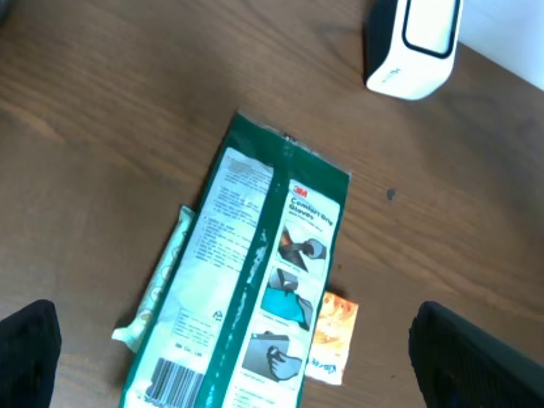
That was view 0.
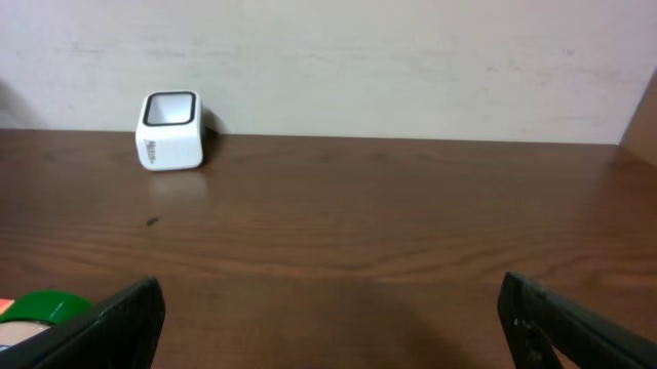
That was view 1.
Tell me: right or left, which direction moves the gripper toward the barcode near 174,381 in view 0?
left
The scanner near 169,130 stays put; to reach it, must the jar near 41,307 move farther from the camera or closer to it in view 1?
farther
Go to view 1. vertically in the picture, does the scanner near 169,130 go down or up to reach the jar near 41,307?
down
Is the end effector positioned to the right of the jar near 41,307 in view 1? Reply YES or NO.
YES
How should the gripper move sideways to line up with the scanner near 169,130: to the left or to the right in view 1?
left
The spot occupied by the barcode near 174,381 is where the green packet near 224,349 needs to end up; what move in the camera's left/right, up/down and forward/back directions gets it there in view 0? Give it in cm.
3.6 left, then 1.5 down, then 1.9 back
